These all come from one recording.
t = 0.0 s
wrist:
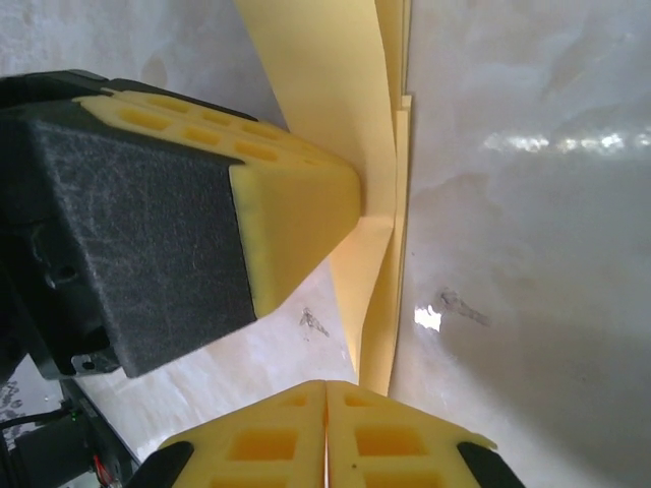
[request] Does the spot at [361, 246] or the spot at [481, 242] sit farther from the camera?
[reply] the spot at [361, 246]
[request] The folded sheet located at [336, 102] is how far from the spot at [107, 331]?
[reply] about 7.7 cm
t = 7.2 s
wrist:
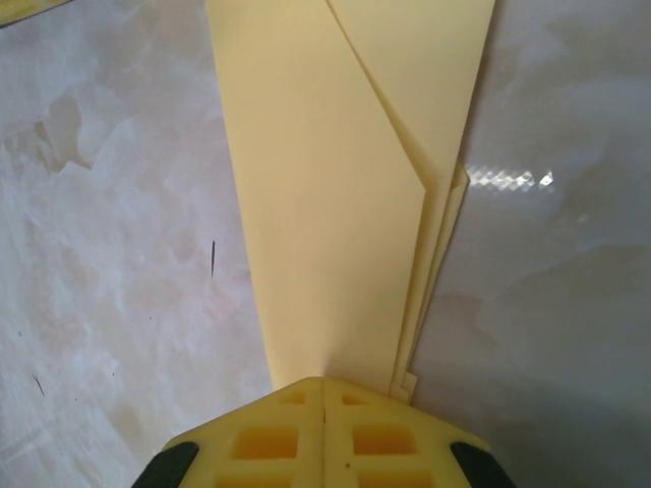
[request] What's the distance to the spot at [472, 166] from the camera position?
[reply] about 6.8 cm
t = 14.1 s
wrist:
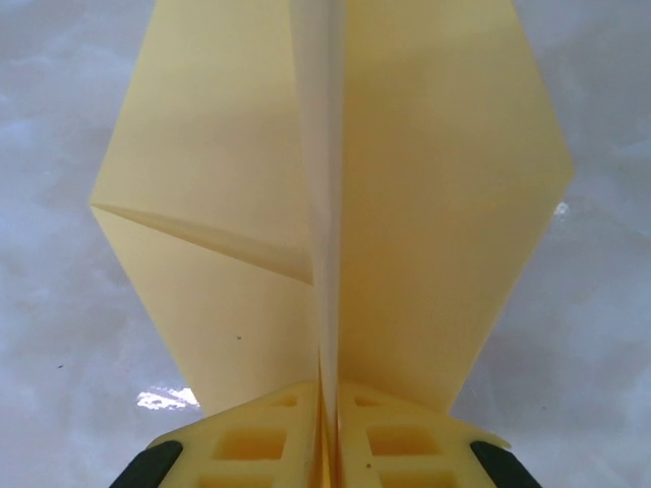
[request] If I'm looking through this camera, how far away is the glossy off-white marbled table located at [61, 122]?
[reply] about 9.9 cm
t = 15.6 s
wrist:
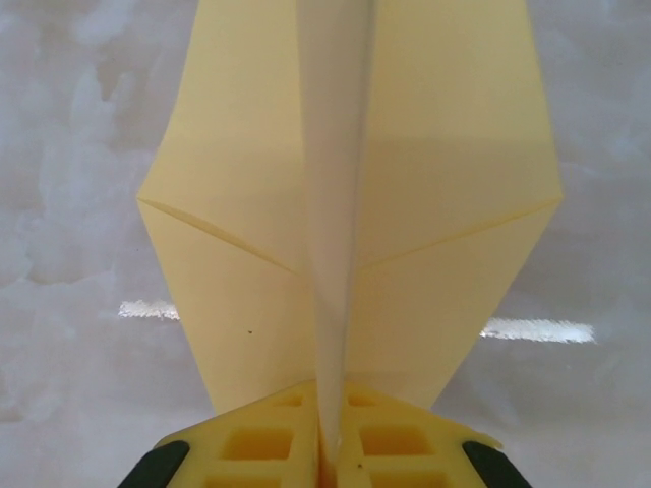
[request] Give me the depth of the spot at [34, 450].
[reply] about 12.3 cm
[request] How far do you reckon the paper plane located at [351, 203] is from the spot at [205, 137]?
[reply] about 4.7 cm
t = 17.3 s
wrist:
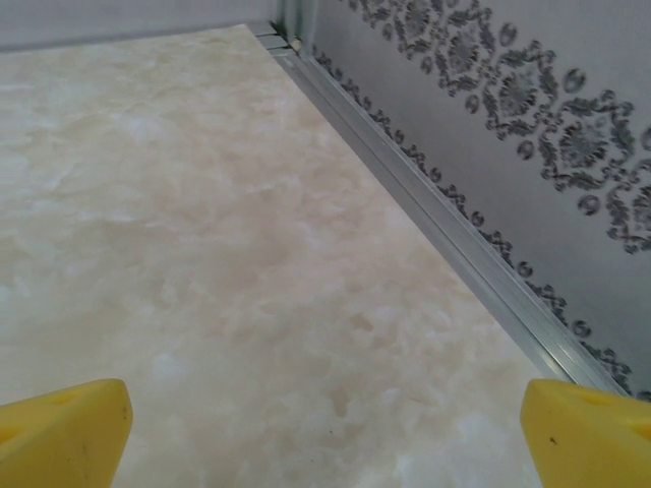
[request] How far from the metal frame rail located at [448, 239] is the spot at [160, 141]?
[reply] about 22.5 cm
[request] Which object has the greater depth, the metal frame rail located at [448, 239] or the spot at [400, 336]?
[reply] the metal frame rail located at [448, 239]
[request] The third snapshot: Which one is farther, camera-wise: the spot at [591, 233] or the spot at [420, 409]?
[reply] the spot at [591, 233]
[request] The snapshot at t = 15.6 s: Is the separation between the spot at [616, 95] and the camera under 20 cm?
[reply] yes
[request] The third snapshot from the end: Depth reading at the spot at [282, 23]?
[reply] about 9.4 cm
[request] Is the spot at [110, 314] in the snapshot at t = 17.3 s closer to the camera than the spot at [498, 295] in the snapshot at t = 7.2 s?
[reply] no
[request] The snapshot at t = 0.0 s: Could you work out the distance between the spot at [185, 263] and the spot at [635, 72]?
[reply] about 8.3 cm
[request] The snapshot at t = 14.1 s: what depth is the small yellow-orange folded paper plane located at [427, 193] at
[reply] about 9.4 cm
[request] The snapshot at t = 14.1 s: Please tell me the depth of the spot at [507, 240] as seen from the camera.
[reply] about 9.5 cm
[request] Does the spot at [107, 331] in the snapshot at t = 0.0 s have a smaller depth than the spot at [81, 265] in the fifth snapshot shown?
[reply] yes
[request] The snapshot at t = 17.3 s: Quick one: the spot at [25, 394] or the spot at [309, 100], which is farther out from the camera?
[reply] the spot at [309, 100]
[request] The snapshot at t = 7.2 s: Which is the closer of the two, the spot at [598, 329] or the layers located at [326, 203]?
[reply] the spot at [598, 329]
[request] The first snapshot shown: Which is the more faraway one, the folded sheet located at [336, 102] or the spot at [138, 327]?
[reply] the folded sheet located at [336, 102]
